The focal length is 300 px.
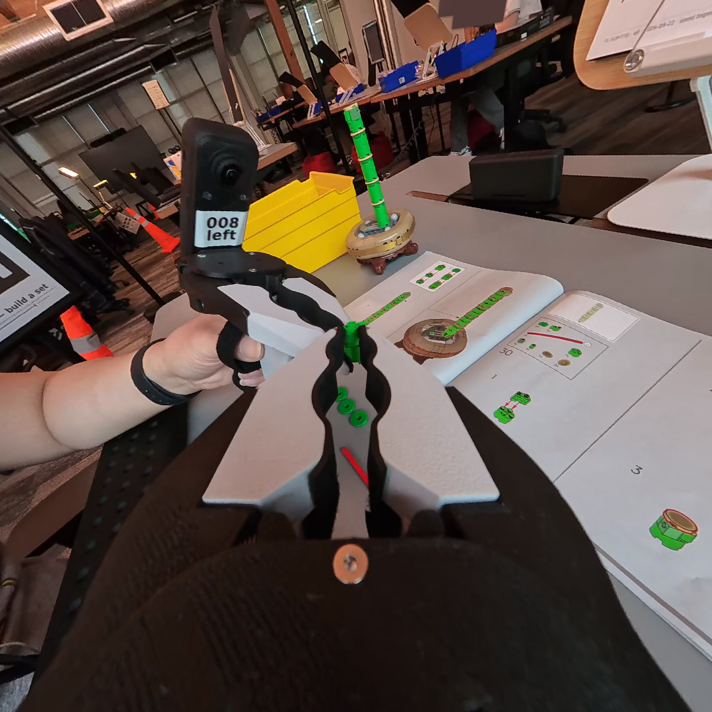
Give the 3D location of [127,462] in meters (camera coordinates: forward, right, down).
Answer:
(0.301, -0.230, 0.107)

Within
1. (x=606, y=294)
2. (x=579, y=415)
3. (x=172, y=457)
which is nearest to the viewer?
(x=579, y=415)

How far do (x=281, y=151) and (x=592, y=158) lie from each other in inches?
58.82

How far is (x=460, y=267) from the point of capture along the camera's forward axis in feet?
1.21

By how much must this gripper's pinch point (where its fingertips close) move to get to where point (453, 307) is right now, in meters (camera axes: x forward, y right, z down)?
(0.161, 0.104, -0.038)

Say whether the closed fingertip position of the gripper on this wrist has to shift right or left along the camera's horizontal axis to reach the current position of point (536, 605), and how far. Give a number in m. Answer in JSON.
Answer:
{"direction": "right", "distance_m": 0.029}

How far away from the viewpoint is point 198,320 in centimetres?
24.0

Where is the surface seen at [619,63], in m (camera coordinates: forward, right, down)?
(0.254, 0.224, -0.249)

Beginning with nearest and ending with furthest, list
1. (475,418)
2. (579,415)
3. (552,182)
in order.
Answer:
1. (475,418)
2. (579,415)
3. (552,182)

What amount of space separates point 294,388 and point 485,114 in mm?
2897

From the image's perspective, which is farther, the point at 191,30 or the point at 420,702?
the point at 191,30

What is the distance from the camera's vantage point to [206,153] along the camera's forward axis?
0.18m

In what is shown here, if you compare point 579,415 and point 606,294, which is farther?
point 606,294

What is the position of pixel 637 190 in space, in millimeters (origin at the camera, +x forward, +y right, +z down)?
(354, 334, -196)

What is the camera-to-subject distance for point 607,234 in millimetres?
316

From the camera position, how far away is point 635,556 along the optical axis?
5.76 inches

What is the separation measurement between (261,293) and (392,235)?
253 mm

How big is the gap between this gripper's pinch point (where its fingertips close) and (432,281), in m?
0.25

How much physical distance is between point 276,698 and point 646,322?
1.013 feet

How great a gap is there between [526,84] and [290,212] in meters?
2.57

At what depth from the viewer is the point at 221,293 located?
0.18 meters

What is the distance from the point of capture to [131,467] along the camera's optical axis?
29.3 centimetres

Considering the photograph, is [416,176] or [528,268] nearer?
[528,268]

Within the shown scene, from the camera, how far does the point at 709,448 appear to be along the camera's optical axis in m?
0.17

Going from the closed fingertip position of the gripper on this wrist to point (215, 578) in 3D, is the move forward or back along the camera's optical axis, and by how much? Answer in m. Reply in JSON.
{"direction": "back", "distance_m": 0.105}

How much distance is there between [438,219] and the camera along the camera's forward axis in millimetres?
487
